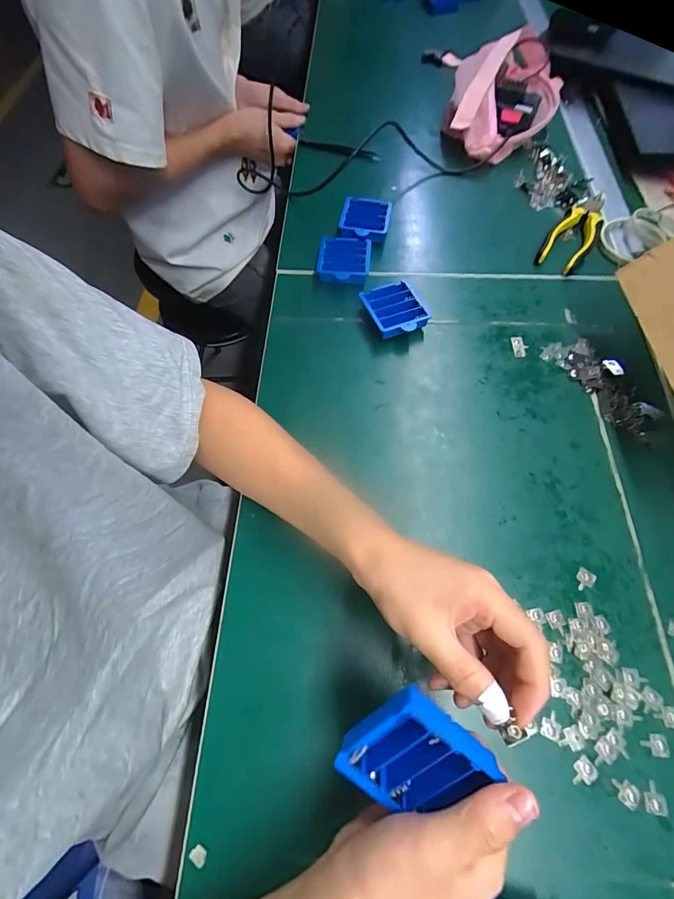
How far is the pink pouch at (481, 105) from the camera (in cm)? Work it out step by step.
Edges: (443, 130), (547, 52)
Real span parallel to the image plane: about 20.9 cm
Span in the image = sqrt((547 - 443)^2 + (130 - 52)^2) = 130 px
Focal length: about 380 px
Distance = focal length * real span / span in the image = 380 * 20.9 / 130 = 61.1 cm
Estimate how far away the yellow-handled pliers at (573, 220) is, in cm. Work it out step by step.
Edges: (593, 195), (539, 266)
Real span parallel to the image plane: about 12.0 cm
Span in the image = sqrt((593 - 539)^2 + (266 - 195)^2) = 89 px
Distance = focal length * real span / span in the image = 380 * 12.0 / 89 = 51.2 cm
